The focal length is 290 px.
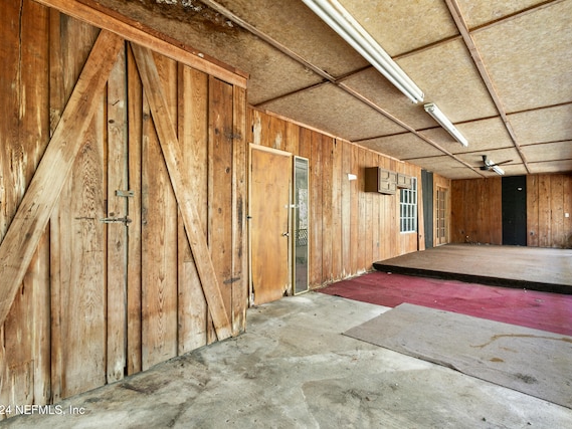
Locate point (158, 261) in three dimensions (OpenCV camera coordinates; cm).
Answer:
(-103, 38, 237)

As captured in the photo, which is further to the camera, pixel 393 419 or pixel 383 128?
pixel 383 128

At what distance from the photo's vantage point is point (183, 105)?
252 centimetres

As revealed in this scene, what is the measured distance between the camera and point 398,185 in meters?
6.94

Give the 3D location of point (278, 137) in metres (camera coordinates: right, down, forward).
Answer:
(-0.10, -1.12, 4.17)

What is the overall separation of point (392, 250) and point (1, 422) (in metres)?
6.95

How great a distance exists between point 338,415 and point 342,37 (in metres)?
2.52

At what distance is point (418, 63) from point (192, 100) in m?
2.07

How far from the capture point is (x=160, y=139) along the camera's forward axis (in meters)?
2.36

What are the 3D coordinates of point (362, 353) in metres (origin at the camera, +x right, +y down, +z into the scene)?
(0.67, 1.21, 2.49)

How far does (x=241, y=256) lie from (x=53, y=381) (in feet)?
5.35

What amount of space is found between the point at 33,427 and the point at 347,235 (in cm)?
466

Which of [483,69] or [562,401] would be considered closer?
[562,401]

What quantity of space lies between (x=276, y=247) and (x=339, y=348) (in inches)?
71.9

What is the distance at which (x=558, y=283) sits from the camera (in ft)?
14.1

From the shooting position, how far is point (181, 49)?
8.14 ft

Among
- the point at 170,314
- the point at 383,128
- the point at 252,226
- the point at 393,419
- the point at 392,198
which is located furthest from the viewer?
the point at 392,198

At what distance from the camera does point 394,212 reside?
286 inches

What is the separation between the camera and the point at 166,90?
94.8 inches

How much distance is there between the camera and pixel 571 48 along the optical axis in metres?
2.28

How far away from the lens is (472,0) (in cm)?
180

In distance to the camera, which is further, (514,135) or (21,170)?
(514,135)

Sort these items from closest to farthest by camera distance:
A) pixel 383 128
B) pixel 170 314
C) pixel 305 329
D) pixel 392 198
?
pixel 170 314 → pixel 305 329 → pixel 383 128 → pixel 392 198
